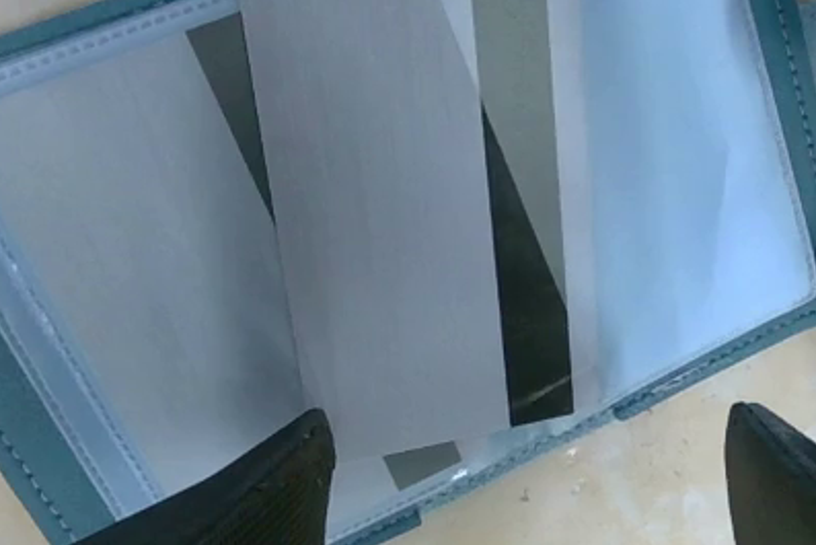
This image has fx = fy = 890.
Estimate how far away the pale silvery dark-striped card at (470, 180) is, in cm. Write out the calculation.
True size ≈ 5.4 cm
Opposite edges: (272, 208), (584, 165)
Size in pixels = √((584 - 272)² + (208 - 165)²) = 315 px
Distance = focal length · true size / size in pixels = 890 · 5.4 / 315 = 15.3 cm
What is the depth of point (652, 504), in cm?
19.1
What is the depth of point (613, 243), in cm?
16.5
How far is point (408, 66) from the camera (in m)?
0.141
